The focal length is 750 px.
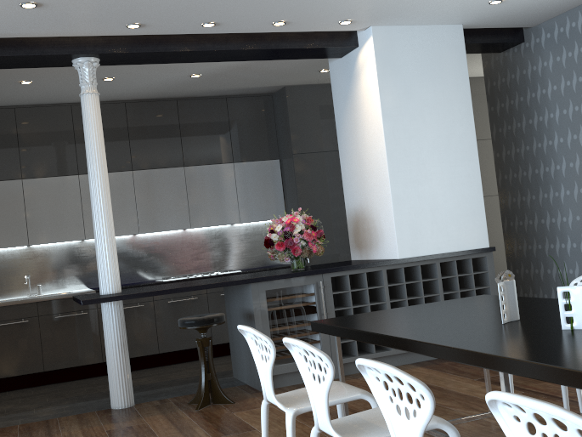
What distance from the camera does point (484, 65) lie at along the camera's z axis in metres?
8.19

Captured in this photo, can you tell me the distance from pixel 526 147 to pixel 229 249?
144 inches

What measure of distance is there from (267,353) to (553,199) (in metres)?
4.67

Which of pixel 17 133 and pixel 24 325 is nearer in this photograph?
pixel 24 325

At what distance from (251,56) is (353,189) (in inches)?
63.4

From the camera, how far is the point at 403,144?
6.69m

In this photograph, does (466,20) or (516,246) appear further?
(516,246)

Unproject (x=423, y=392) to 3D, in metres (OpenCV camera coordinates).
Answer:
(0.38, 0.50, 2.18)

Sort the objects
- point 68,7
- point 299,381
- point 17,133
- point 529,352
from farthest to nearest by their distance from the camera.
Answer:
point 17,133, point 299,381, point 68,7, point 529,352

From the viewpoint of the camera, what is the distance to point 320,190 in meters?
8.84

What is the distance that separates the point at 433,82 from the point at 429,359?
8.14 ft

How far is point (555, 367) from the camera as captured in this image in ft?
7.93

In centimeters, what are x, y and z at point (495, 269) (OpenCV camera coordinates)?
(258, 64, 958)

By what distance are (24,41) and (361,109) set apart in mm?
2991

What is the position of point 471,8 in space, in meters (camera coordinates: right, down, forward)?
(1.55, -1.79, 6.49)

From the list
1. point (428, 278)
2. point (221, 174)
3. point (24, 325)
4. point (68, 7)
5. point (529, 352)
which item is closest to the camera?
point (529, 352)

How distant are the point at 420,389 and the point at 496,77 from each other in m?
6.47

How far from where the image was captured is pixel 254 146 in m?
9.03

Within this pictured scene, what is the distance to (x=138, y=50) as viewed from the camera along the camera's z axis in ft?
20.4

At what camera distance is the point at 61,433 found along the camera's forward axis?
5.46 meters

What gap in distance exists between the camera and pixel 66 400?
676 centimetres

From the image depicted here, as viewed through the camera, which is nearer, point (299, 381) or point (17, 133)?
point (299, 381)

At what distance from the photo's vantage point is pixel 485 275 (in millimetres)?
7001
